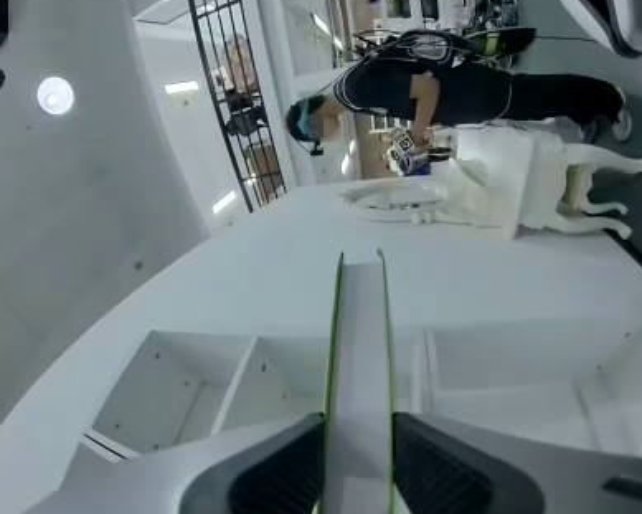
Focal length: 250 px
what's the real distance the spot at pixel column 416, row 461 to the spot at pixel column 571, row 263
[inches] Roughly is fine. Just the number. 46
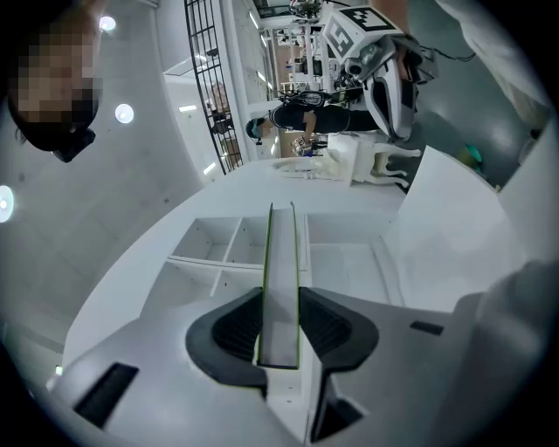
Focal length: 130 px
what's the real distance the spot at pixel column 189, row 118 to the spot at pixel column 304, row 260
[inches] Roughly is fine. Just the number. 246
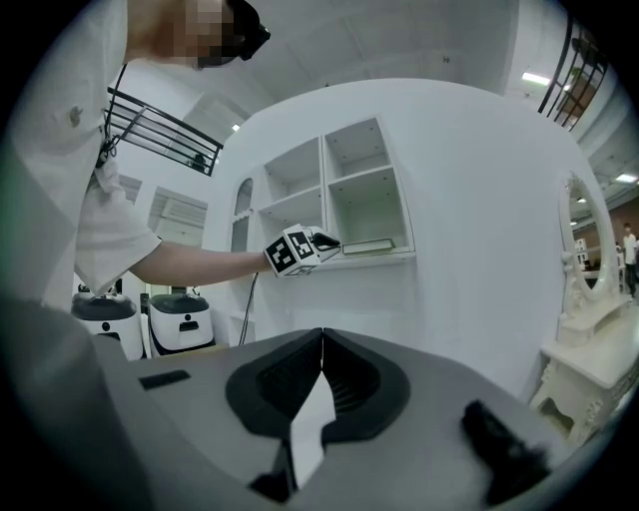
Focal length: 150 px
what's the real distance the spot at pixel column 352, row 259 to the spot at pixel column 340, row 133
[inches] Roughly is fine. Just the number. 25
